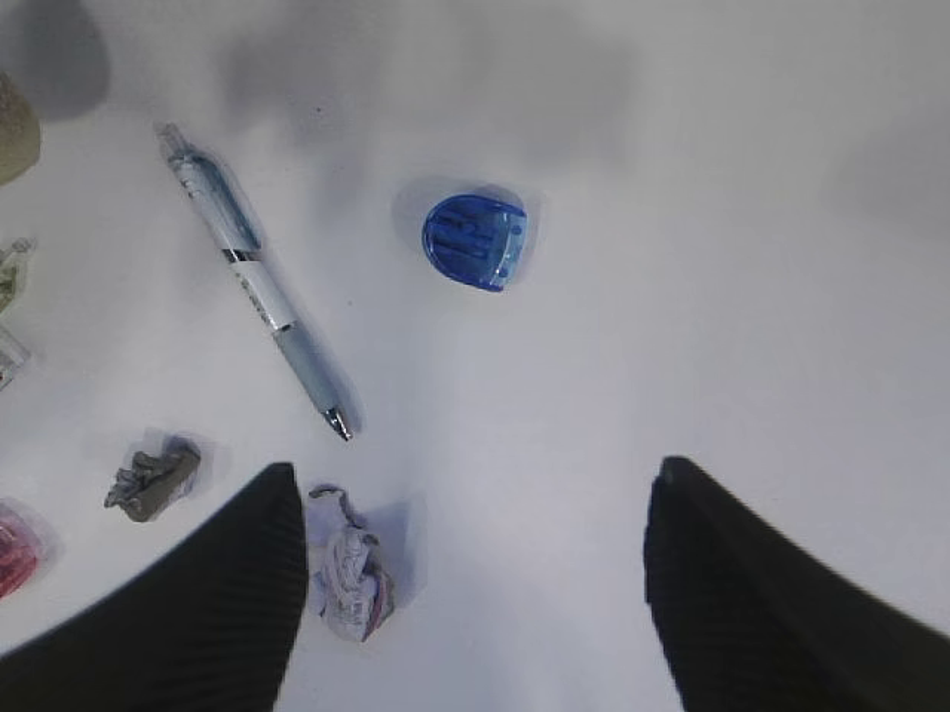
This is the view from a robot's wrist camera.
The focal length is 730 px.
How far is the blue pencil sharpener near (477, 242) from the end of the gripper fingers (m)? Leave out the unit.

0.186

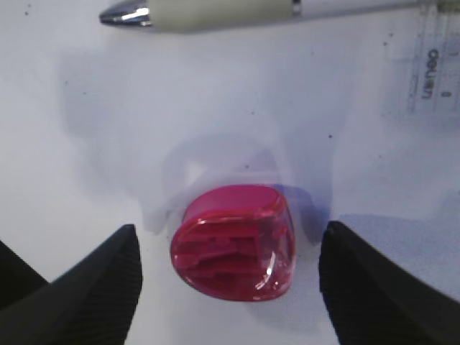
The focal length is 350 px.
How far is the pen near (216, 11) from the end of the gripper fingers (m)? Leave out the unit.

0.070

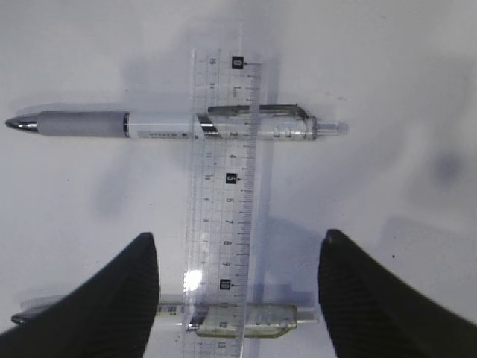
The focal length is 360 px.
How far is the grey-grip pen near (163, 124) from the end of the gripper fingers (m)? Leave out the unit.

0.069

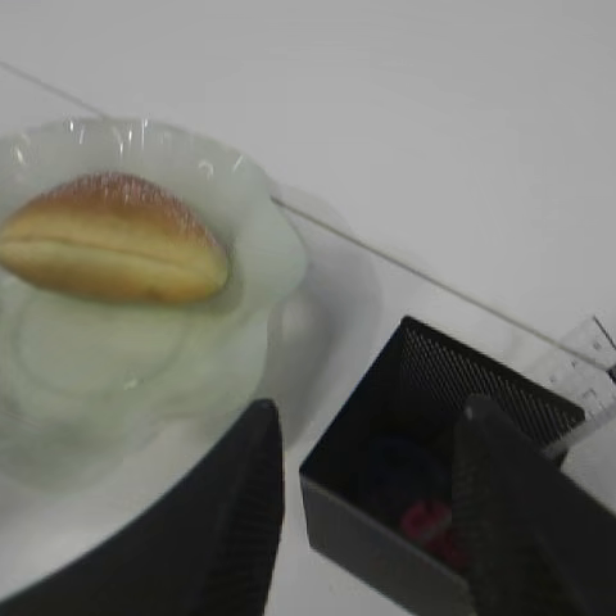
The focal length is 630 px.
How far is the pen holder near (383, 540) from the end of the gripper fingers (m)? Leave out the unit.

0.100

